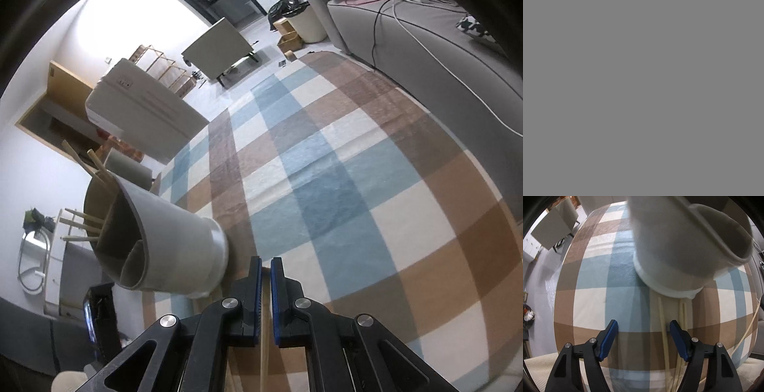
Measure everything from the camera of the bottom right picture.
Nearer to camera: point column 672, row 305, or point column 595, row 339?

Point column 595, row 339.

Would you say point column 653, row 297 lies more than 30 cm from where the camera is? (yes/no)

No.

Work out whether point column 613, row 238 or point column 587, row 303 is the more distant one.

Point column 613, row 238.

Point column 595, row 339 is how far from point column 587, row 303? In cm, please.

7.5 cm.

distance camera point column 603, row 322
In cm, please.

12.5 cm.

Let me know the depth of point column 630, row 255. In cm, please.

14.6 cm.

